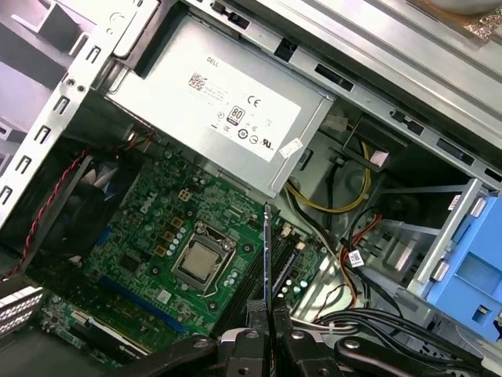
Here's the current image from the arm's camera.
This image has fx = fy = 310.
Prompt: Which side of the CPU socket, right or left in the camera view, faces away from the blue strip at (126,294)? Answer in JSON.
Response: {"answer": "right"}

Prompt: Does the blue strip sit sideways between the CPU socket and the image's right edge? Answer in JSON.
Response: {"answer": "no"}

